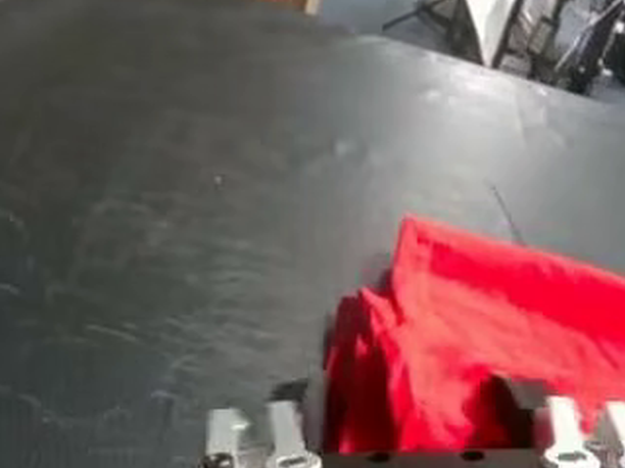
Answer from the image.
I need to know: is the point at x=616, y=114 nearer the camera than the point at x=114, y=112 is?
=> No.
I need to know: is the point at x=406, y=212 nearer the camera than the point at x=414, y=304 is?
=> No.
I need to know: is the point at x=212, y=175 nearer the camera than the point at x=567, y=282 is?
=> No.
